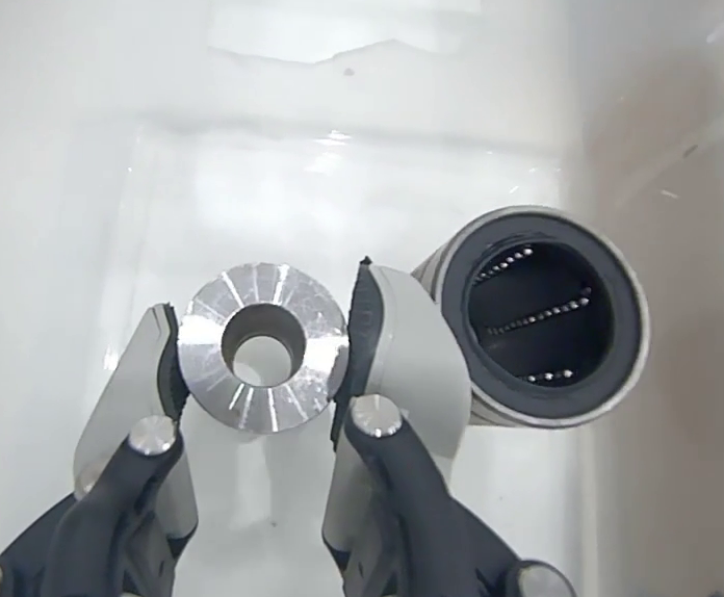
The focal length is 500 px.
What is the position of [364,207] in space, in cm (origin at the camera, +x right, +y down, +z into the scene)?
(0.0, -3.4, 18.9)

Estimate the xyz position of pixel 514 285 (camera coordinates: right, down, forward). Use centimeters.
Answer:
(3.8, -0.3, 13.6)

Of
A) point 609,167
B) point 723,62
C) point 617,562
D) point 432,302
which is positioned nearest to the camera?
point 432,302

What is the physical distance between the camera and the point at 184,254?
6.74 inches

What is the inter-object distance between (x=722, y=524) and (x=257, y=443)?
129 mm

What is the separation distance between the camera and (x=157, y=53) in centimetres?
15.0

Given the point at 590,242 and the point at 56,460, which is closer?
the point at 590,242

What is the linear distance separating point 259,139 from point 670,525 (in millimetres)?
181

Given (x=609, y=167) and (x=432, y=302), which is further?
(x=609, y=167)

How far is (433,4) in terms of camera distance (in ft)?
0.45

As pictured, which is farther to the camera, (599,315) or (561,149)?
(561,149)

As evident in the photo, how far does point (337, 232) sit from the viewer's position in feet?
0.61

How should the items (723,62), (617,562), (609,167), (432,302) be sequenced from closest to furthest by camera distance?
(432,302), (723,62), (617,562), (609,167)

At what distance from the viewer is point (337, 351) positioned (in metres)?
0.11

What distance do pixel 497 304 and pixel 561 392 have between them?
0.04 metres

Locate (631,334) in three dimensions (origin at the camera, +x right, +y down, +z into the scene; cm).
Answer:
(5.9, 0.8, 11.8)

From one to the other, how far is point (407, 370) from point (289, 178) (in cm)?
11.0

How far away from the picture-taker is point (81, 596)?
2.21 inches

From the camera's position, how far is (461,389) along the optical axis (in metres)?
0.10

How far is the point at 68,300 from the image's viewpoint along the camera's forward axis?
0.15 m

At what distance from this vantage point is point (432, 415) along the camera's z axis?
0.10m

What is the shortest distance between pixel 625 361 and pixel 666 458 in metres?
0.06

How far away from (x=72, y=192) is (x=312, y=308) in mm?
109
